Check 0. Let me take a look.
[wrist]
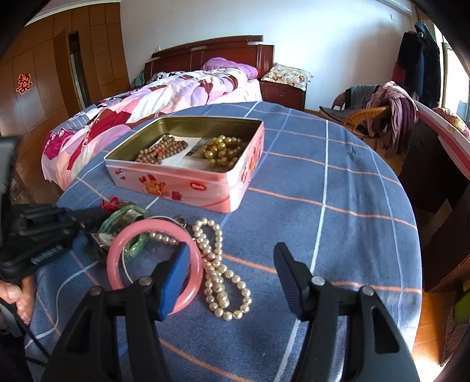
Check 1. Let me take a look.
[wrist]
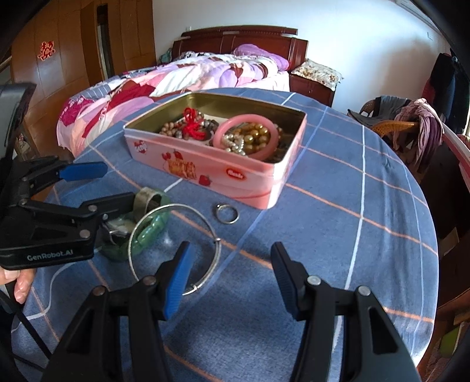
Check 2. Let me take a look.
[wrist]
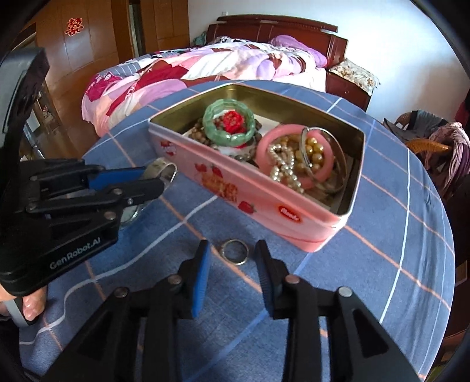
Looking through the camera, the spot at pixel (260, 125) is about 21.3 cm away.
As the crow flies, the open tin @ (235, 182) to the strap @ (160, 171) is 6.8 cm.
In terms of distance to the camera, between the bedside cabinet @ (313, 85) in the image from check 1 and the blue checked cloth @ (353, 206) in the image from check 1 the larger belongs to the bedside cabinet.
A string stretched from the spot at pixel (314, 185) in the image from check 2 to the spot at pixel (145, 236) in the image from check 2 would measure 14.9 cm.
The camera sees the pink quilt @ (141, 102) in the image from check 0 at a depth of 73.5 cm.
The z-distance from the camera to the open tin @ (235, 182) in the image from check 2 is 12.4 cm.
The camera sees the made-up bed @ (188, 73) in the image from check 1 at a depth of 71.4 cm.
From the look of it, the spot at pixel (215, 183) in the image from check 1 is 16.1 cm from the camera.
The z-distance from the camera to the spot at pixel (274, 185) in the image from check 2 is 10.3 cm.
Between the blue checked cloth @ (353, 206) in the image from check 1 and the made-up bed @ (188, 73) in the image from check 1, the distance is 90.7 cm.
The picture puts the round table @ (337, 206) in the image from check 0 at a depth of 17.3 cm.
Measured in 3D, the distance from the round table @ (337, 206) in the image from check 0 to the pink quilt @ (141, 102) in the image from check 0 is 93.9 cm.
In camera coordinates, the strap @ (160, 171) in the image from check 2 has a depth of 14.5 cm.
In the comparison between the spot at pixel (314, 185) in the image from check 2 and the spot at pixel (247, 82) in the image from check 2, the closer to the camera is the spot at pixel (314, 185) in the image from check 2.
